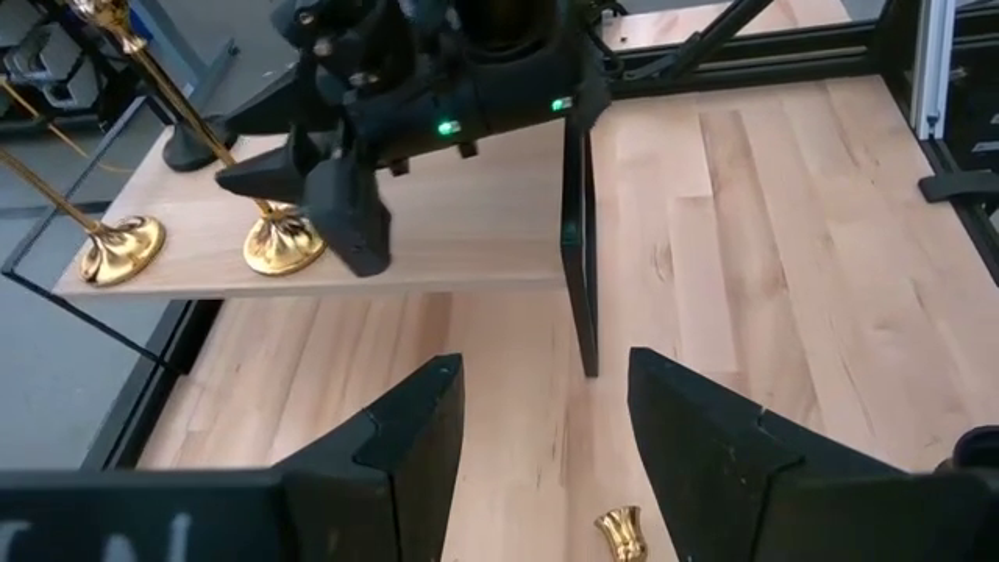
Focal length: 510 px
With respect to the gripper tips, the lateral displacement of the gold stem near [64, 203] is 320 mm to the left.
